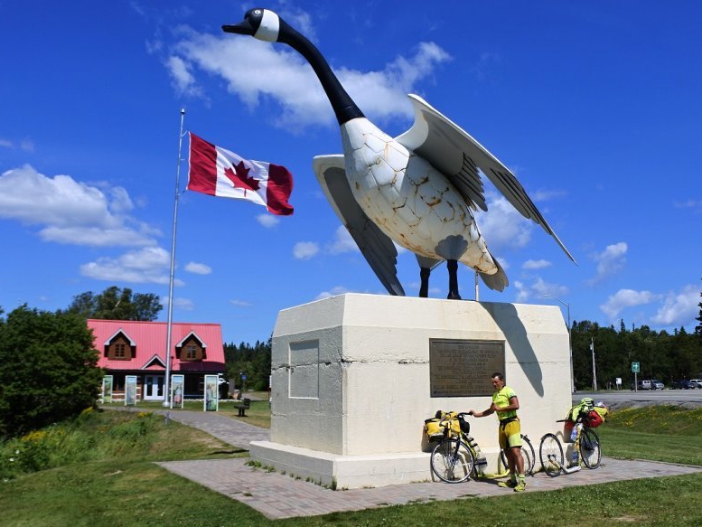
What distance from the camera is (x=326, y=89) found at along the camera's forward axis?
31.6ft

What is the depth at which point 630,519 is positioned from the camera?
246 inches

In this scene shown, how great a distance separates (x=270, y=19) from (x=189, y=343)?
35.1 metres

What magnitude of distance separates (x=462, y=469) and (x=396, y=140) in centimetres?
479

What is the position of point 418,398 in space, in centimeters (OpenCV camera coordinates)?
(96, 190, 890)

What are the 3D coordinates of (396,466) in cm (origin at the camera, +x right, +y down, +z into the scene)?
(59, 263, 817)

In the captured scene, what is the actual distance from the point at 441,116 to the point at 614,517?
5346 mm

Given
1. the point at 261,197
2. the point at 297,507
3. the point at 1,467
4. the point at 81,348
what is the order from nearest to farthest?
the point at 297,507 → the point at 1,467 → the point at 261,197 → the point at 81,348

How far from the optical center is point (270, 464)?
983 cm

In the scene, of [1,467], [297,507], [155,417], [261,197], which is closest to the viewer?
[297,507]

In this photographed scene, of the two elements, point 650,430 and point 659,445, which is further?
point 650,430

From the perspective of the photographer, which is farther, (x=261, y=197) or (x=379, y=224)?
(x=261, y=197)

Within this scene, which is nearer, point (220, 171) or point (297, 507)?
point (297, 507)

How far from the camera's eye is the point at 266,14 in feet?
32.4

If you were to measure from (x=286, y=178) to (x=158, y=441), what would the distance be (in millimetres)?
8945

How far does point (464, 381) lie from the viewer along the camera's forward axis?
9288mm

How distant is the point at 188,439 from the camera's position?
1842 cm

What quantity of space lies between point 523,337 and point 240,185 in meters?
10.4

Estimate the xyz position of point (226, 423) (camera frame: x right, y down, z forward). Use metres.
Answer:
(-4.40, 5.64, 22.38)

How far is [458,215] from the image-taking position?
377 inches

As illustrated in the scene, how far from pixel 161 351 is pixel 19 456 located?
28.2 meters

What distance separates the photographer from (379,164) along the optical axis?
900 centimetres

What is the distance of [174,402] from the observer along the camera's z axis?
32.4m
